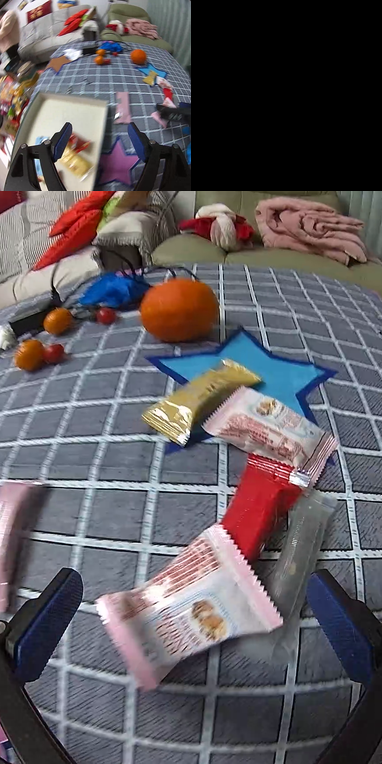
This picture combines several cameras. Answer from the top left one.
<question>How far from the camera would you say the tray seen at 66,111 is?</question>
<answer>approx. 21.8 cm</answer>
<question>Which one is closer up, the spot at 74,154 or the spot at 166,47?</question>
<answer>the spot at 74,154</answer>
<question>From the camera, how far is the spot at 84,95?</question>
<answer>approx. 25.0 cm</answer>
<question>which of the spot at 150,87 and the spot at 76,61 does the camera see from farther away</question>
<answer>the spot at 76,61</answer>
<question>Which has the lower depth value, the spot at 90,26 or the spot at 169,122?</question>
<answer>the spot at 169,122</answer>
